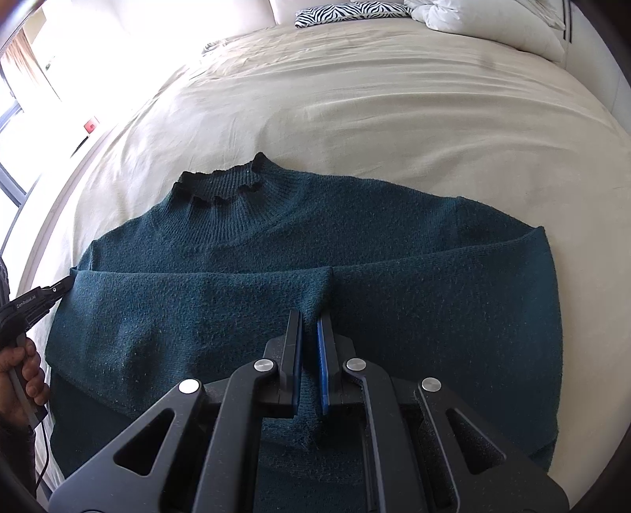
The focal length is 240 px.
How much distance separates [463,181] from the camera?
15.7cm

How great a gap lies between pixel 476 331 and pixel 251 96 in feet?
1.327

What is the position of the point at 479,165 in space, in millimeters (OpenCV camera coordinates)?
(141, -70, 159)

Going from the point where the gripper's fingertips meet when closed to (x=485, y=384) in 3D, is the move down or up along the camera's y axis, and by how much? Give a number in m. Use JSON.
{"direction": "down", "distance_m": 0.044}

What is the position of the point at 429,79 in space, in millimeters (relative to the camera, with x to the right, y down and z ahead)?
(168, -243, 252)

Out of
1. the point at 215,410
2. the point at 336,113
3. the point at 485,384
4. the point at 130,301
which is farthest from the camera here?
the point at 336,113

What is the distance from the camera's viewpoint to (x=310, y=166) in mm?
197

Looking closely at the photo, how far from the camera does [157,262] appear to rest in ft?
0.614

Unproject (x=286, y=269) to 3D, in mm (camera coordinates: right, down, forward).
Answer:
(-16, 13, 159)

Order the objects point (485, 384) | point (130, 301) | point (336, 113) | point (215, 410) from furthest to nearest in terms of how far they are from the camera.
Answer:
1. point (336, 113)
2. point (130, 301)
3. point (485, 384)
4. point (215, 410)

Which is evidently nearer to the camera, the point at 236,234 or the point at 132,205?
the point at 236,234

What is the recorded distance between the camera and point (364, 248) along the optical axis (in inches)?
6.13

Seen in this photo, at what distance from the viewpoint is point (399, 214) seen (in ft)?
0.533

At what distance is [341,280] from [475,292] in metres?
0.087

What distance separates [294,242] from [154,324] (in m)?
0.126

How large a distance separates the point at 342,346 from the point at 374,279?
57mm

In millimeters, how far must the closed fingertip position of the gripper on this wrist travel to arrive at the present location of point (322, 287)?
18

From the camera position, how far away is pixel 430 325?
123 mm

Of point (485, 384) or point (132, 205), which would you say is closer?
point (485, 384)

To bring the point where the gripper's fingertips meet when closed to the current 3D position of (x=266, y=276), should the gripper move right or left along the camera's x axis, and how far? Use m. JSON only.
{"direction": "left", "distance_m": 0.030}

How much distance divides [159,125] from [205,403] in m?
0.525

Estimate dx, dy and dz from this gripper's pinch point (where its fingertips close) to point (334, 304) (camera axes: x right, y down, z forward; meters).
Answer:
(0.012, -0.005, 0.010)

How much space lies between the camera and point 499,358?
10.4 centimetres

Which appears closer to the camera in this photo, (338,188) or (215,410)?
(215,410)

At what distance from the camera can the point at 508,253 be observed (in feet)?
0.427

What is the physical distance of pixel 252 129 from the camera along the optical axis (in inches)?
9.90

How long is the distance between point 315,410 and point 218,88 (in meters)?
0.557
